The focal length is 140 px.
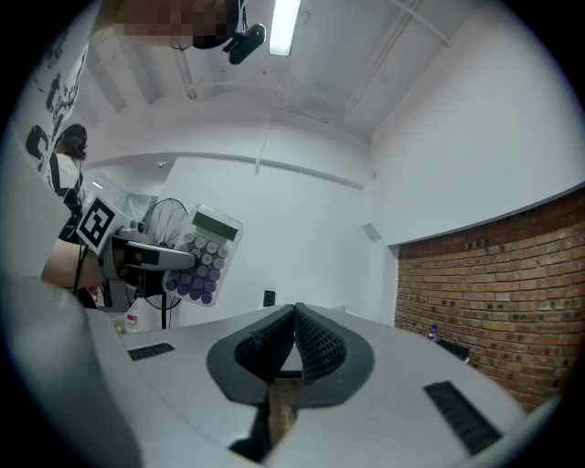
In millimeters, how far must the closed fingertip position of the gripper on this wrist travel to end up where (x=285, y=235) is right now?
1314

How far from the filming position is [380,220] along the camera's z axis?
1479mm

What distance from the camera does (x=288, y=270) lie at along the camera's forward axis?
4.412 ft

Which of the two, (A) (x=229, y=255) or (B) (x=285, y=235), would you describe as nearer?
(A) (x=229, y=255)

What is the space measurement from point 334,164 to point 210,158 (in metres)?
1.59

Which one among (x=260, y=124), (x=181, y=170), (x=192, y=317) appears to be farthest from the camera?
(x=260, y=124)

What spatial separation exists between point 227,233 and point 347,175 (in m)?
1.85

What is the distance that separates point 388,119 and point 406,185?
1.19 meters

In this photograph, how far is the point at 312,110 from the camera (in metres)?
1.77

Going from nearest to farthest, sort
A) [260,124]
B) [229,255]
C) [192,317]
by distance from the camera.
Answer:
[229,255]
[192,317]
[260,124]

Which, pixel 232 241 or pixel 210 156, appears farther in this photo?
pixel 210 156

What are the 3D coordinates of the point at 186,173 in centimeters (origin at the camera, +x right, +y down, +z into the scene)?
(-130.6, -72.8, 137.4)

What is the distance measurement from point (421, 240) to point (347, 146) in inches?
64.53

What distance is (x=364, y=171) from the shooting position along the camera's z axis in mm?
1763

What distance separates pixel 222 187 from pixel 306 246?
1.14 meters

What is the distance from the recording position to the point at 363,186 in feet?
5.61

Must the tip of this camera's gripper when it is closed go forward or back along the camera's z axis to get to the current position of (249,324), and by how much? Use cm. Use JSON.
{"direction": "back", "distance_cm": 3.0}

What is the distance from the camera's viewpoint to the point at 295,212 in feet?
4.92

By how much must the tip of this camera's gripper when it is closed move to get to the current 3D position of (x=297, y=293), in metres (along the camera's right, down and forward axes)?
(0.048, 0.559, 1.199)

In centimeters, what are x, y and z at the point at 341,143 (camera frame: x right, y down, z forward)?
(72.4, -133.4, 181.5)

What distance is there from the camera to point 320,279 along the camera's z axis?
137.7 cm

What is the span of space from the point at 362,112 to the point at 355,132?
368 millimetres

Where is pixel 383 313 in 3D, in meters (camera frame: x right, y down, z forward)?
(0.990, 0.888, 1.235)

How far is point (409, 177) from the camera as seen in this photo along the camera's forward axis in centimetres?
117.3

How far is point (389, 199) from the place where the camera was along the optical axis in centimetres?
144.8

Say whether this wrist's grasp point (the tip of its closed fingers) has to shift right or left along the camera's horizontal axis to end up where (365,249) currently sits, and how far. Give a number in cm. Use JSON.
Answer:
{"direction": "right", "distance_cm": 87.4}

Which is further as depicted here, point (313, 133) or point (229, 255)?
point (313, 133)
